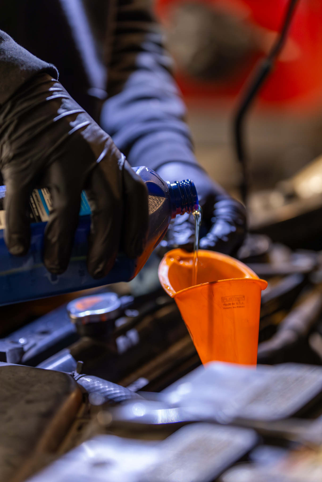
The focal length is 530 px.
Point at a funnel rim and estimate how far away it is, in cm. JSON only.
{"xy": [208, 253], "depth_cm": 54.4}
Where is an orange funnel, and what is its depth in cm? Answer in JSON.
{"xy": [216, 304], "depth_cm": 48.1}
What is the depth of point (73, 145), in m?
0.440
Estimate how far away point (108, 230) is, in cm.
45.0
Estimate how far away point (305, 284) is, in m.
0.803
